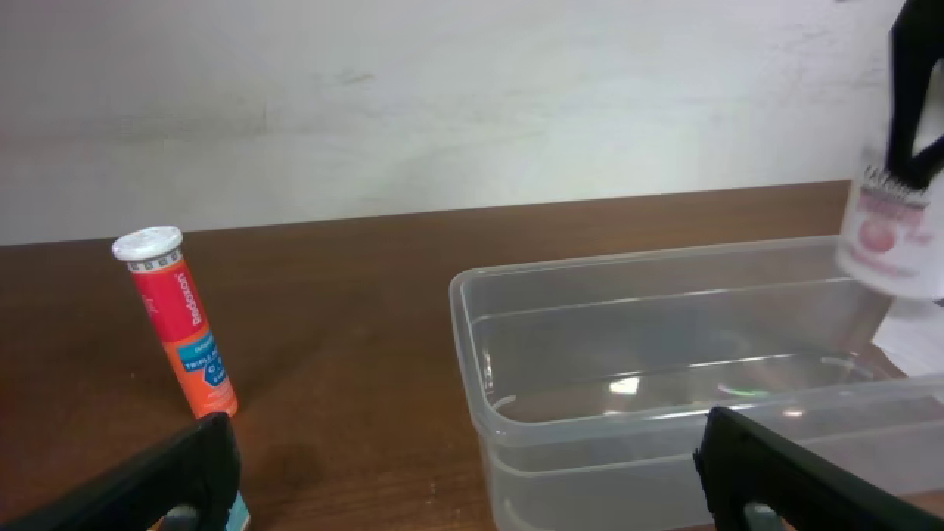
Query: To center the gripper on the box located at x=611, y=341, go left or right?
Result: Right
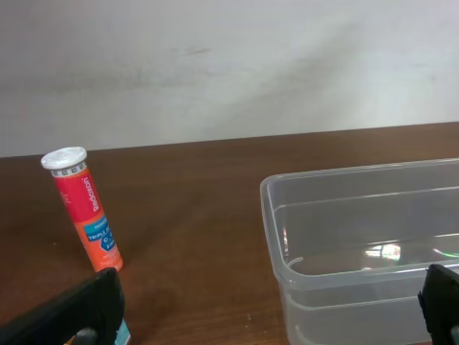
Query: To center the gripper on the small bottle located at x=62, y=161, go left or right?
Result: Left
